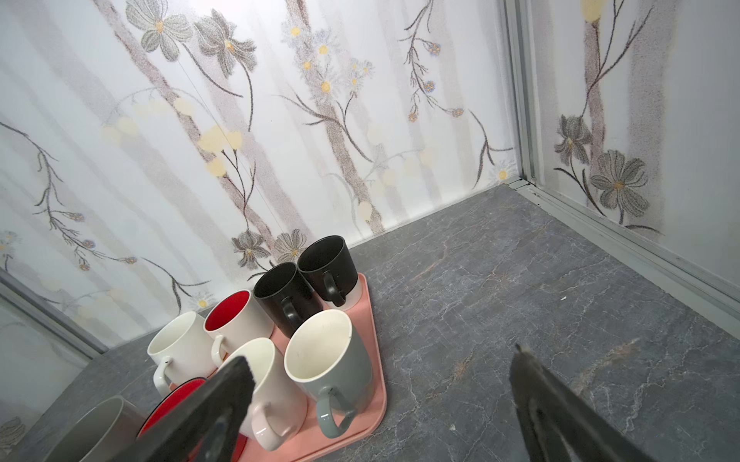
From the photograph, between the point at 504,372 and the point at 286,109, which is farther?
the point at 286,109

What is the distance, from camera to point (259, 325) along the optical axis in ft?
1.484

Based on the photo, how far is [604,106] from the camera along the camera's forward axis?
390 mm

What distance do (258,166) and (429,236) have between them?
39.8cm

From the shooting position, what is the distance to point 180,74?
49.0cm

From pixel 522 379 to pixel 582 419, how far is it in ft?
0.071

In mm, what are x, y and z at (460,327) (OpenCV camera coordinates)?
(109, 133, 354)

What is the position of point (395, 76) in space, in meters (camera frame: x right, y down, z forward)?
(0.031, -0.279, 0.536)

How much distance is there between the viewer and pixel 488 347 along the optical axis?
320mm

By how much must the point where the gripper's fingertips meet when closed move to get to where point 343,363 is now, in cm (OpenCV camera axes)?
(-3.5, 8.1, 16.5)

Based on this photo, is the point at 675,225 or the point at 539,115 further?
the point at 539,115

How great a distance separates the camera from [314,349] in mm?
316

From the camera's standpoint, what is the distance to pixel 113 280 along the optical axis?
637 millimetres

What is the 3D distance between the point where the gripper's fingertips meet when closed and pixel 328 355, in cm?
26.1

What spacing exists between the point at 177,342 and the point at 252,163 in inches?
13.44

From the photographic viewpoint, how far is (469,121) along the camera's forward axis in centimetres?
58.7

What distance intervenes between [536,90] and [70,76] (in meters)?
0.869

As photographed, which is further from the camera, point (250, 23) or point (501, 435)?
point (250, 23)

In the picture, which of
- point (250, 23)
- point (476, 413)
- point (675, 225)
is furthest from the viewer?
point (250, 23)

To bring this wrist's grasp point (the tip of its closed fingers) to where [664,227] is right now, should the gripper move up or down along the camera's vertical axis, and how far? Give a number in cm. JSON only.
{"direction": "up", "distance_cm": 4.3}

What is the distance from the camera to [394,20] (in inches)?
19.53

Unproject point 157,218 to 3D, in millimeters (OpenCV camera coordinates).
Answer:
(-508, -7, 593)

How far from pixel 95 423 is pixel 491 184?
77.6cm

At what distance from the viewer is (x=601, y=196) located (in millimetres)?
456

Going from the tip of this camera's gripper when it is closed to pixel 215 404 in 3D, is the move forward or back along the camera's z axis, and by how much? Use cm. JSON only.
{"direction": "back", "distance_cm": 2.3}

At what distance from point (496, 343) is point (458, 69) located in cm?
49.1

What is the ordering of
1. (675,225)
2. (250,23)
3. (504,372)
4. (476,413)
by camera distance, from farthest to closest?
(250,23) > (675,225) > (504,372) > (476,413)
